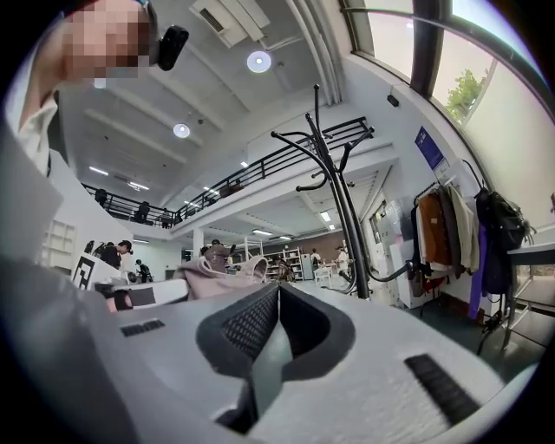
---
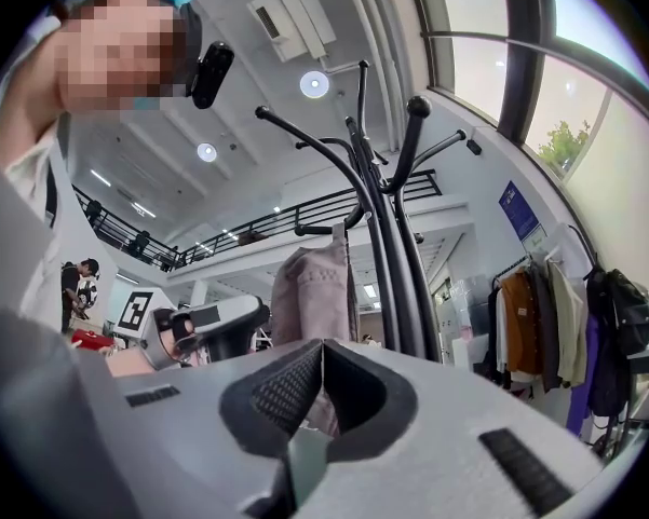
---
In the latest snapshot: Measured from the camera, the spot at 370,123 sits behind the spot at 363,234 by 104 centimeters.
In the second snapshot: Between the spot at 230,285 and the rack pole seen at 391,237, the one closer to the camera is the rack pole seen at 391,237.
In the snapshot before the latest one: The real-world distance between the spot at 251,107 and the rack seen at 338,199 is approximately 504 centimeters.
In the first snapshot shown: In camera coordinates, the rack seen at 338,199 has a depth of 37 centimeters.
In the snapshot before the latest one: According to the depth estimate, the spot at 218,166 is 478 centimeters from the camera.
